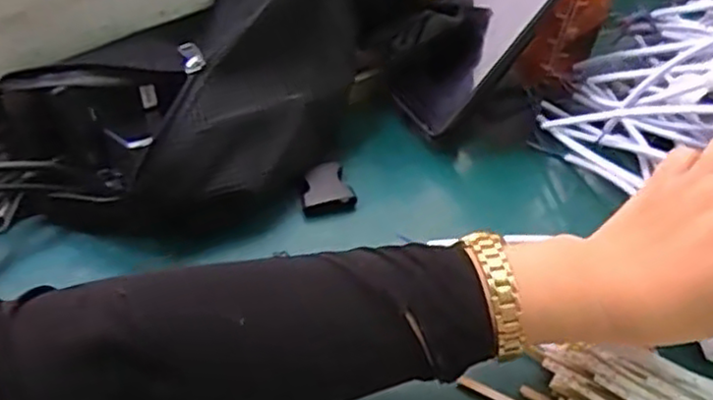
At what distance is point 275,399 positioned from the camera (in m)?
0.310

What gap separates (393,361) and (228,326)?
7.7 centimetres

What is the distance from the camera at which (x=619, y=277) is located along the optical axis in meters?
0.331

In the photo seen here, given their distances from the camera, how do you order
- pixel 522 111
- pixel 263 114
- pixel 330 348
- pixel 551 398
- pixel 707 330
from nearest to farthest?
pixel 330 348, pixel 707 330, pixel 551 398, pixel 263 114, pixel 522 111

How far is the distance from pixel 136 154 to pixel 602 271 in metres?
0.269

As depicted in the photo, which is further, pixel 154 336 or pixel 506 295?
pixel 506 295

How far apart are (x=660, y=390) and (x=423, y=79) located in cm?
25.6

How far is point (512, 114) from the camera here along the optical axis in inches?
22.33

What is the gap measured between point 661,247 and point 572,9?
0.268 m

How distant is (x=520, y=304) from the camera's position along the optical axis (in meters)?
0.321

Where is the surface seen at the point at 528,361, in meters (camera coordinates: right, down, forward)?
(0.101, 0.096, 0.414)

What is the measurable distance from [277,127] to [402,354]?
0.201m

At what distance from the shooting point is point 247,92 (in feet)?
1.498

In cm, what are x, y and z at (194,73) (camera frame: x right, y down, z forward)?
(-10.4, -8.1, 44.1)

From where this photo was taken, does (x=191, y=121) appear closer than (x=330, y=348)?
No

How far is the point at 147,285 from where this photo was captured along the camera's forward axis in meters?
0.302

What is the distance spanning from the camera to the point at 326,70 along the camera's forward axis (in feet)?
1.614

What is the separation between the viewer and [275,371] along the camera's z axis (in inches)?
11.98

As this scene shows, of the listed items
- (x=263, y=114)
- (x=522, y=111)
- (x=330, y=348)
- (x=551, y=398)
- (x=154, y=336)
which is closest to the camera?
(x=154, y=336)

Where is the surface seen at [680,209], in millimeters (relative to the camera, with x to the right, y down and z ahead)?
(155, 5, 345)

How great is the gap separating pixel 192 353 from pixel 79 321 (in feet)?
0.158

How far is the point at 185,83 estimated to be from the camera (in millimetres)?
438

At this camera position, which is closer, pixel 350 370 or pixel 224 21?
pixel 350 370
